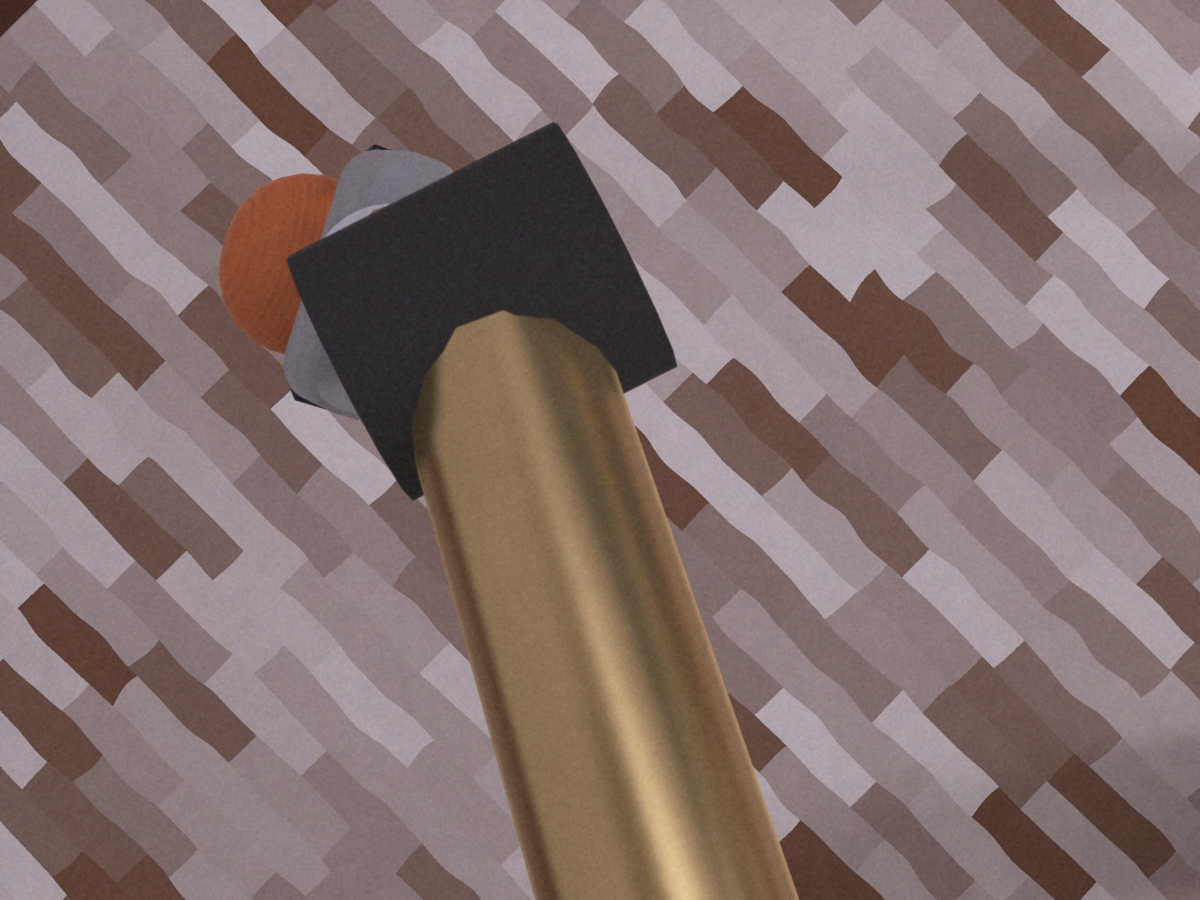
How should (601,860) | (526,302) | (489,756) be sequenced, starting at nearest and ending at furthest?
(601,860) → (526,302) → (489,756)

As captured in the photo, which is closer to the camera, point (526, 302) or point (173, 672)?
point (526, 302)

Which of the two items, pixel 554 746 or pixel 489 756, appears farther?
pixel 489 756

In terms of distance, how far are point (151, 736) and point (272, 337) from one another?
0.979 feet

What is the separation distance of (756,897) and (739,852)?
1.2cm

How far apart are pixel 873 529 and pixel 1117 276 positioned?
170 mm

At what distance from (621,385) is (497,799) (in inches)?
17.70

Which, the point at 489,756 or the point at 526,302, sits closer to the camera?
the point at 526,302

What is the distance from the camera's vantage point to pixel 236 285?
84.0 cm

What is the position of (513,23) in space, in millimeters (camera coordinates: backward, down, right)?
(-1077, -206, -42)

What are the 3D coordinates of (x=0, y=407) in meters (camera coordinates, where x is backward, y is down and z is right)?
(-1.072, -0.020, -0.289)

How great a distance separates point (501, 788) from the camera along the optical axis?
1.06 m

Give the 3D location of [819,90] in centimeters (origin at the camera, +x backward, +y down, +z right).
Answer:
(-107.6, -17.4, 10.6)

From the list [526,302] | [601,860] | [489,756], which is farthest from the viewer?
[489,756]

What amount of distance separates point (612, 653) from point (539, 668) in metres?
0.02

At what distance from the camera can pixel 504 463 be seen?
602 millimetres

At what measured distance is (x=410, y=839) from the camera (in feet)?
3.49

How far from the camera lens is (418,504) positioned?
3.509ft

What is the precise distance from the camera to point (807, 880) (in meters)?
1.06

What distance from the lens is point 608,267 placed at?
63.0 centimetres

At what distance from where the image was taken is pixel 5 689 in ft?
3.50

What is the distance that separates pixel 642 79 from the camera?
1.08m

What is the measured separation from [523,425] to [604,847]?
12.5 centimetres
